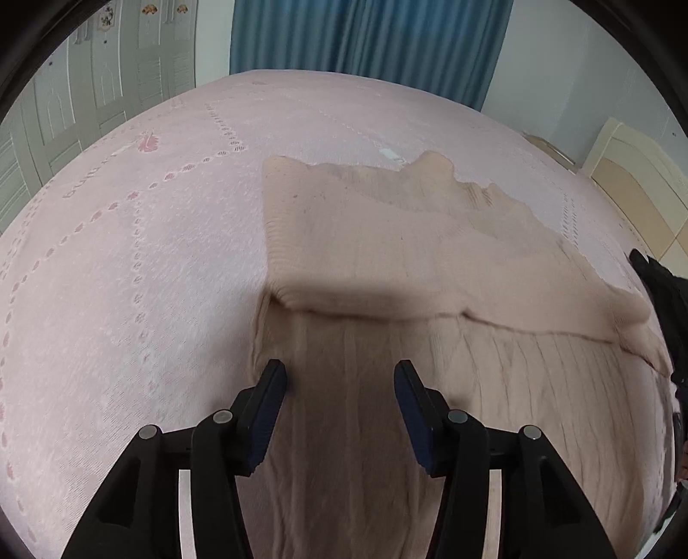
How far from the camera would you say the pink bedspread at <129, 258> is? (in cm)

about 15.6 cm

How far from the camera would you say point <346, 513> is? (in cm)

about 9.1 cm

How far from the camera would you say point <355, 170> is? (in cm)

about 24.0 cm

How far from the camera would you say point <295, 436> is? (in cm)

about 11.0 cm

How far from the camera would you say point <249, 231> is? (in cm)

about 18.8 cm

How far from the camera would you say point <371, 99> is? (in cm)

about 55.4 cm

